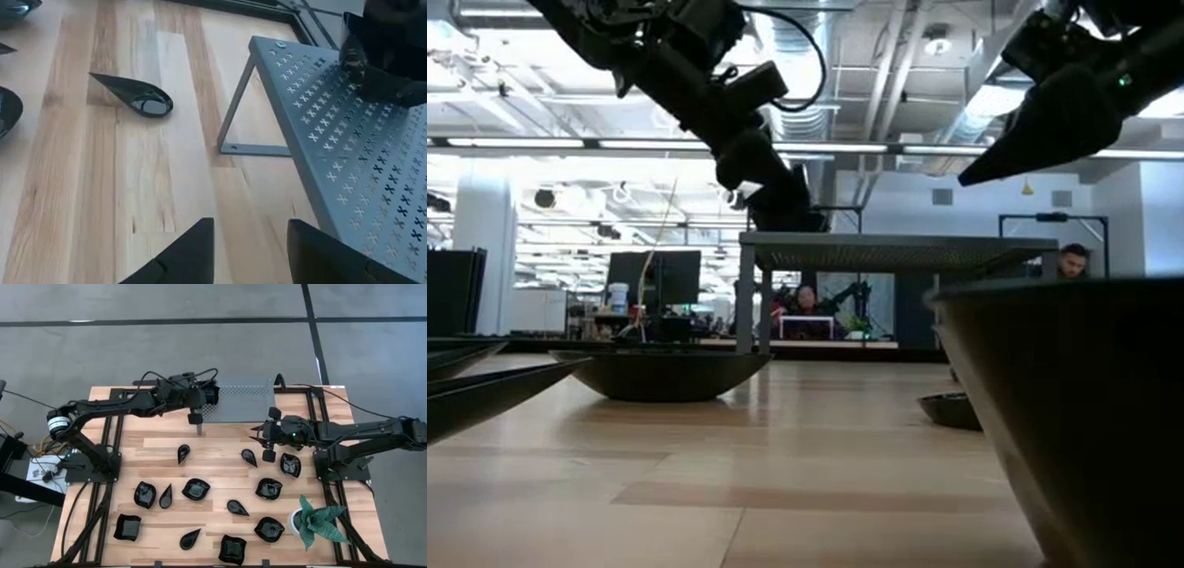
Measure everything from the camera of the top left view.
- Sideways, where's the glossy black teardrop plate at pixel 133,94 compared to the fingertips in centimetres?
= 11.2 left
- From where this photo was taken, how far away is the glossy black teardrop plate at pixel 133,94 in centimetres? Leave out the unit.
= 37.5
